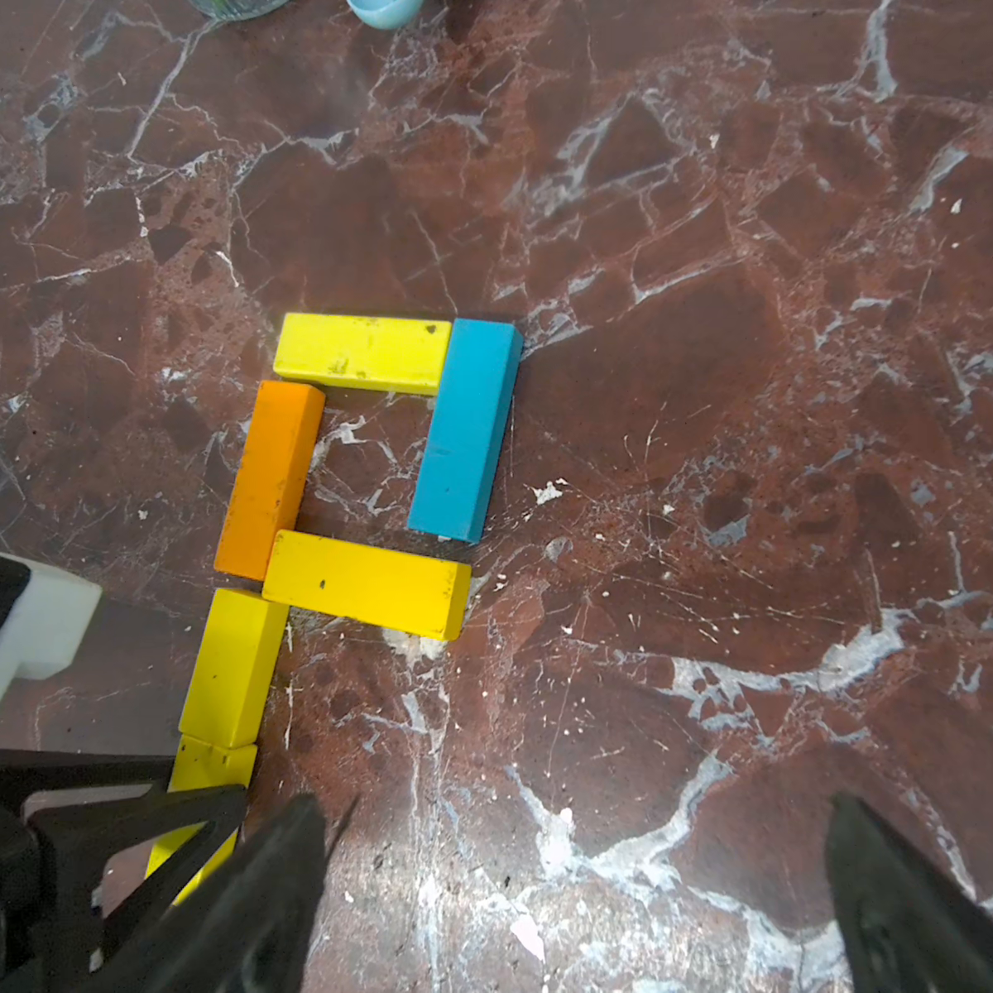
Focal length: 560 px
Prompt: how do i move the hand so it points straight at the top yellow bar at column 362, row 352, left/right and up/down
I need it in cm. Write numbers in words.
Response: Ten centimetres to the left; three centimetres up.

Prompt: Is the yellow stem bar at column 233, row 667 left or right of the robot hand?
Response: Left.

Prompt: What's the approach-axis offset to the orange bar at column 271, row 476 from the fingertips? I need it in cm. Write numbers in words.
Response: Seventeen centimetres.

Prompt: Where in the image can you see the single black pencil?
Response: Not in this picture.

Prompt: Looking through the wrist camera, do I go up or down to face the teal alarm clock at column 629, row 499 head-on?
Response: Not found.

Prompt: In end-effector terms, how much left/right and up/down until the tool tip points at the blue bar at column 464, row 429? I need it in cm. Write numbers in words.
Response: Five centimetres to the left; zero centimetres up.

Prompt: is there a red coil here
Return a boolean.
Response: False

